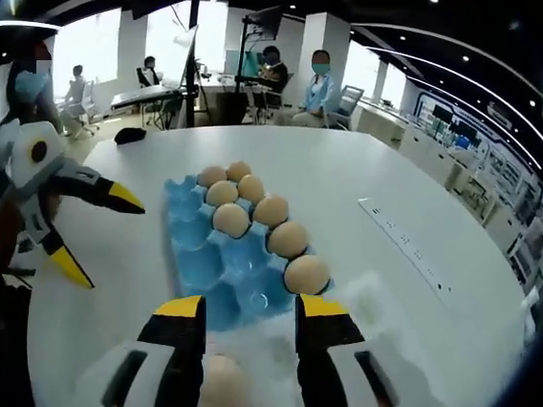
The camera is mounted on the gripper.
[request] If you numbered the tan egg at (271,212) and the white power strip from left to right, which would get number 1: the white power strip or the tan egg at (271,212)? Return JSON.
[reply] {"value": "the tan egg"}
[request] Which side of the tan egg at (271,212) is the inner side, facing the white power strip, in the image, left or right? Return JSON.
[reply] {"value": "right"}
